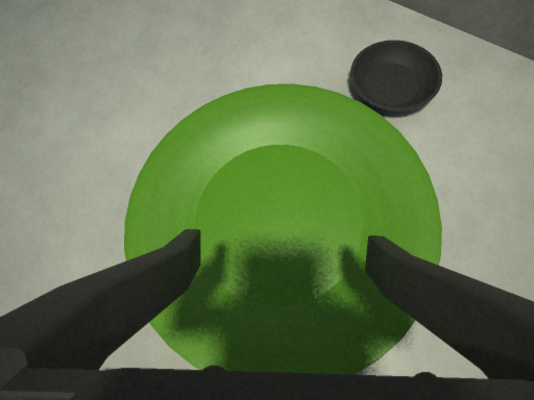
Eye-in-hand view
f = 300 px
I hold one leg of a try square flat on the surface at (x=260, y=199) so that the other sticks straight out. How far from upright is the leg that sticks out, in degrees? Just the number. 0
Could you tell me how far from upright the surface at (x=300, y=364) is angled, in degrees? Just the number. 67
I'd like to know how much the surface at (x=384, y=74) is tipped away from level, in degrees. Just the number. 0
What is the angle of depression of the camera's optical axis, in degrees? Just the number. 70
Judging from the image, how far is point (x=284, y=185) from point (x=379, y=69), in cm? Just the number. 14.8
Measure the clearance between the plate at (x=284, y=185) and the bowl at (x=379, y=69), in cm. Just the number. 1.0
